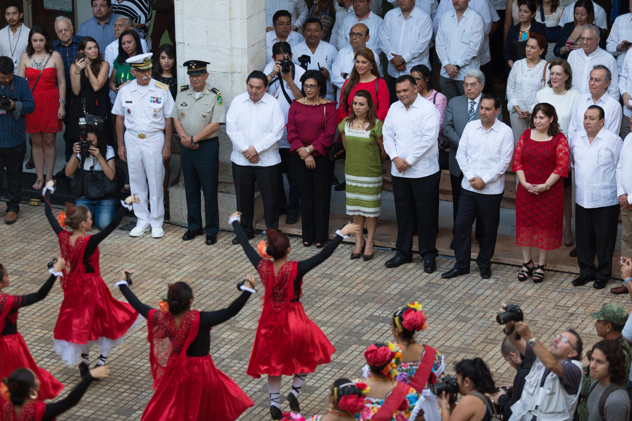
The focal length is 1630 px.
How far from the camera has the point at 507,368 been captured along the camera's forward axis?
13.6 m

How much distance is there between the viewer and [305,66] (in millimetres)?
20234

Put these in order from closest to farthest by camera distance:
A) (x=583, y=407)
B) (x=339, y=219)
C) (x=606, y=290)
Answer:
(x=583, y=407) < (x=606, y=290) < (x=339, y=219)

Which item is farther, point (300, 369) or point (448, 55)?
point (448, 55)

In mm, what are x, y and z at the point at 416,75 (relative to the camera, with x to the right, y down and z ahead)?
(1090, -1469, 17687)

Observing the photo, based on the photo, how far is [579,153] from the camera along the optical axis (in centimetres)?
1612

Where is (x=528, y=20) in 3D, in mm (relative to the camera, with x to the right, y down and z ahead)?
(2566, -2301, 19719)

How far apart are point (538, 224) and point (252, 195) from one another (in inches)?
152

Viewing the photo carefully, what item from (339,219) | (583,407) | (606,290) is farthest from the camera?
(339,219)

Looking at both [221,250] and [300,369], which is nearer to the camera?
[300,369]

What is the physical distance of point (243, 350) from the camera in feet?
47.0

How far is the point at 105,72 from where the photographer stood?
67.5ft

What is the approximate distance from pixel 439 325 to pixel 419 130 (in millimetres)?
2688

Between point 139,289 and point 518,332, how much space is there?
7256mm

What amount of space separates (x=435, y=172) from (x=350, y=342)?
3.33 m

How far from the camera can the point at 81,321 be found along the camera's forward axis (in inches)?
516

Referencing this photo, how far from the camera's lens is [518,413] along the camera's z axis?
35.0 ft

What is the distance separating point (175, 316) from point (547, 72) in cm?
813

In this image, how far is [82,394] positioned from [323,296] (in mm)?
7247

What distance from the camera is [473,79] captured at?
1722cm

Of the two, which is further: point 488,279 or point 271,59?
point 271,59

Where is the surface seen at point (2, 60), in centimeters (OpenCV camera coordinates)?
(-375, -180, 1952)

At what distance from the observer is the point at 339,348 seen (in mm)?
14305
